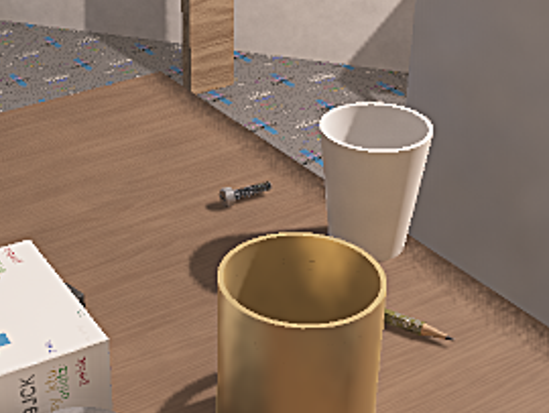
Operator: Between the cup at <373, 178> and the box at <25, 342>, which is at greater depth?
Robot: cup
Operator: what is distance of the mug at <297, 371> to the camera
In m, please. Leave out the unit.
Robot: 0.561
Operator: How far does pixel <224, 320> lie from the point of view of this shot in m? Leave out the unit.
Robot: 0.576
